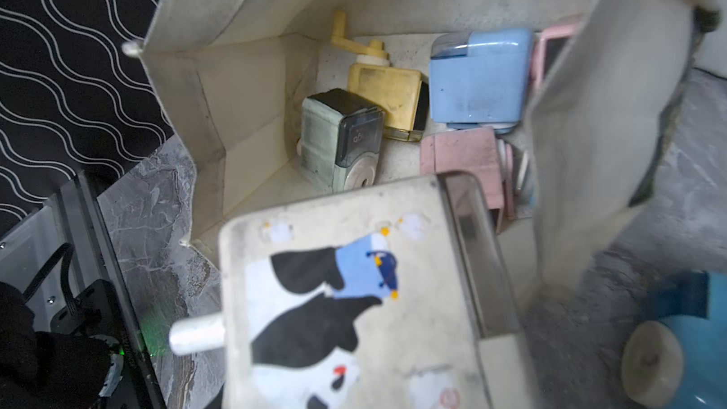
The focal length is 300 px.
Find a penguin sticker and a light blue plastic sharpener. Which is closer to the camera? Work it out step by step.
Penguin sticker: at (311, 290), depth ≈ 7.7 cm
Light blue plastic sharpener: at (479, 63), depth ≈ 22.7 cm
Compare the depths: 7.7 < 22.7
Closer to the camera: penguin sticker
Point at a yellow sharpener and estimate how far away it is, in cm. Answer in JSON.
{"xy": [395, 89], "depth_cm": 27.0}
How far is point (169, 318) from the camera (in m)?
0.312
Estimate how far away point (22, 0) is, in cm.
32.4
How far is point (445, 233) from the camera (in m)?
0.082
